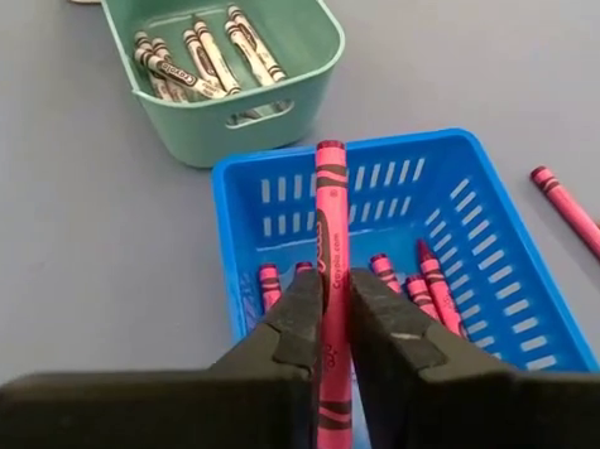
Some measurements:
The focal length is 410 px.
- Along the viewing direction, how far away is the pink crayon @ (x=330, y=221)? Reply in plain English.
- 4.1 inches.
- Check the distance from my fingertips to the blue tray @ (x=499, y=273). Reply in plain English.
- Estimated at 3.6 inches.
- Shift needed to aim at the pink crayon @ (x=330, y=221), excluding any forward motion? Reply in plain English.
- Shift it 0.1 inches to the left and 0.8 inches up.
